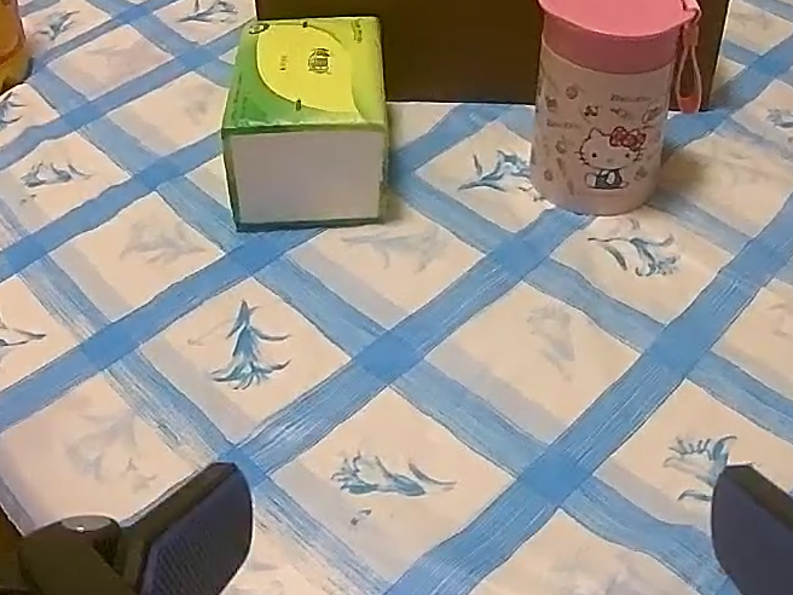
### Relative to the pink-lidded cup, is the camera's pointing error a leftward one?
Yes

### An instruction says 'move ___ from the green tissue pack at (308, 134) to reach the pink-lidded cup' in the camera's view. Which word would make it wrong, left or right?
Left

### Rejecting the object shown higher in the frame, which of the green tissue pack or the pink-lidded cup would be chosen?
The green tissue pack

